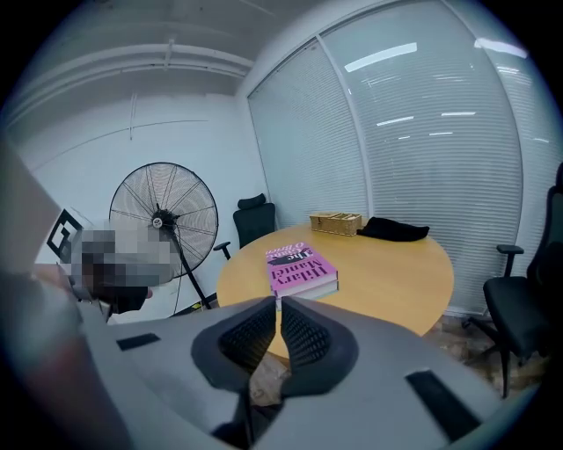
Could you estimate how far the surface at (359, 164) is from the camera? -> about 76.7 cm
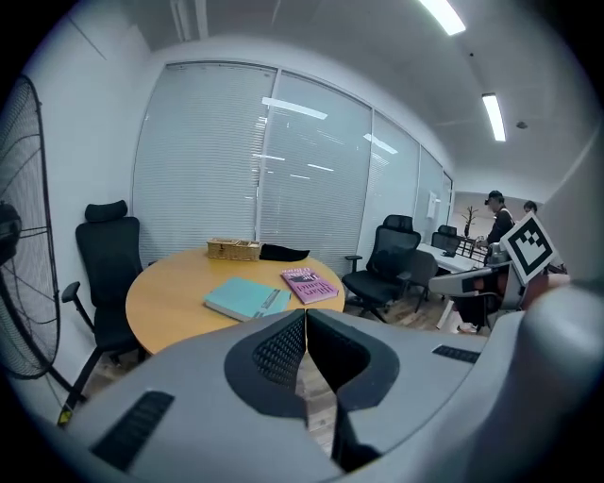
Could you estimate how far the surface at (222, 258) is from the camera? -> about 75.0 cm
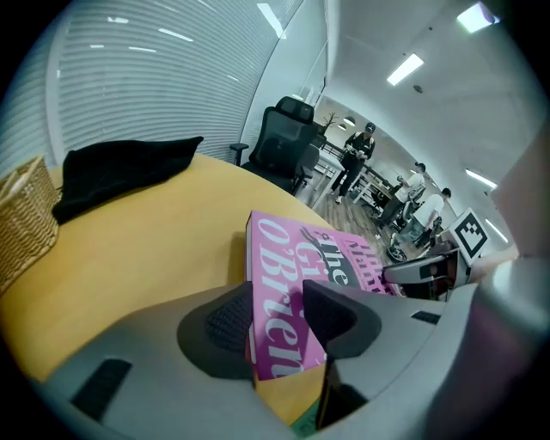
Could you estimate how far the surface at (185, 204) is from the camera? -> about 17.6 cm
